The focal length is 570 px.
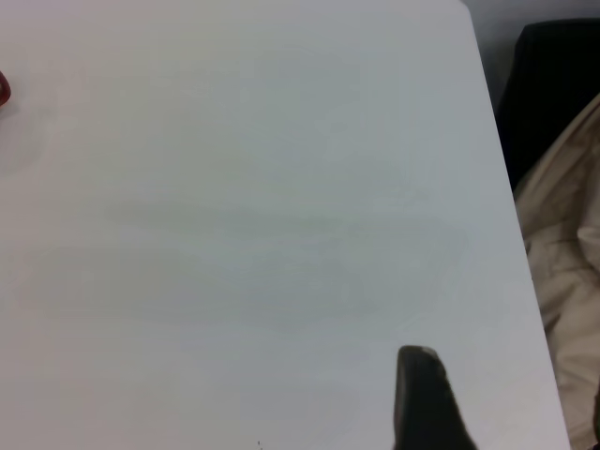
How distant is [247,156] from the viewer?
0.571 meters

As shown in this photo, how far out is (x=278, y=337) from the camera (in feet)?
1.578

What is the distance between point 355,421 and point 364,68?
38.5cm

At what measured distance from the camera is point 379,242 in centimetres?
53.6

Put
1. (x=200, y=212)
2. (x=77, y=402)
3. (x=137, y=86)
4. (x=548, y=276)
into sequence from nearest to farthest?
(x=77, y=402) < (x=200, y=212) < (x=137, y=86) < (x=548, y=276)

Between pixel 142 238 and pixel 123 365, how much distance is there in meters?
0.115

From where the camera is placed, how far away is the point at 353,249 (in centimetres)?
52.9

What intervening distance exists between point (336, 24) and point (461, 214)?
27.8 centimetres

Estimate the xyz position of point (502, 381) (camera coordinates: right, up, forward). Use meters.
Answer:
(0.174, -0.126, 0.480)

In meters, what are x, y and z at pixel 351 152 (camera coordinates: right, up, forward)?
(0.058, 0.080, 0.585)

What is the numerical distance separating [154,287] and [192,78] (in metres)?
0.245

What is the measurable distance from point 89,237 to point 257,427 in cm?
22.3

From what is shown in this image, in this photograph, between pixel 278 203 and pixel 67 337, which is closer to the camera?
pixel 67 337

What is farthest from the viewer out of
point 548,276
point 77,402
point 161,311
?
point 548,276

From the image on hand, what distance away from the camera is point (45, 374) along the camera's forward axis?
450mm

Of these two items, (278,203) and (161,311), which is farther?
(278,203)

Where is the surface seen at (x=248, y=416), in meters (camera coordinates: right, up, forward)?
(-0.036, -0.146, 0.448)

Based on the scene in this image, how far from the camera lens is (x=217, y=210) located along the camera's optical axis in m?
0.537

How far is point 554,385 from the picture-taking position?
19.02 inches

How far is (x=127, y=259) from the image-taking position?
504 mm

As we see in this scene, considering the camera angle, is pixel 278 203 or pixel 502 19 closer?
pixel 278 203

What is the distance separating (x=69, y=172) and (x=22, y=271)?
106 millimetres

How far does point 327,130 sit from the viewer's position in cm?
59.6
